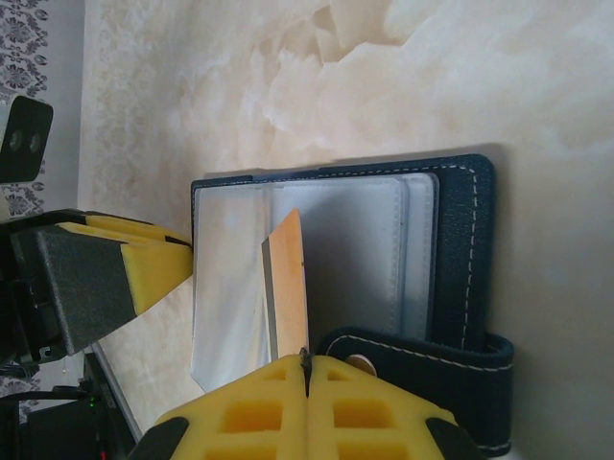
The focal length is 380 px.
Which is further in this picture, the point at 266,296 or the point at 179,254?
the point at 179,254

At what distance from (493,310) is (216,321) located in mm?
129

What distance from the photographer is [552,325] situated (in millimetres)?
79

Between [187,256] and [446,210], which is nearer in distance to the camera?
[446,210]

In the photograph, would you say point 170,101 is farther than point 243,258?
Yes

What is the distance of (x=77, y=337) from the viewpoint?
0.559 ft

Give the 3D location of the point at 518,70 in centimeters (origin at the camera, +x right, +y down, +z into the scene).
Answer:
(4.7, -3.7, 8.4)

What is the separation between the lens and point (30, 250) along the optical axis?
6.52 inches

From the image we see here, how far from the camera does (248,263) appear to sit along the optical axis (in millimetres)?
158

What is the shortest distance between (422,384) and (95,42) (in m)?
0.519

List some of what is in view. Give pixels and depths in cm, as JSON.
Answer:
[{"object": "gold credit card", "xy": [287, 279], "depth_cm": 11.2}]

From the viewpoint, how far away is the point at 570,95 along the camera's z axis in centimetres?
7.6

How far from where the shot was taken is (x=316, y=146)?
0.447ft

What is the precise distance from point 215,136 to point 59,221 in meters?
0.099

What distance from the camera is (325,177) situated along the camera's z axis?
126mm

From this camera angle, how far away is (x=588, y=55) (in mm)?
74

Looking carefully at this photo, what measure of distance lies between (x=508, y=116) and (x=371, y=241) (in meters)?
0.046

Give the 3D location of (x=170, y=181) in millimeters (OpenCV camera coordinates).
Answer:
(-90, -35, 249)
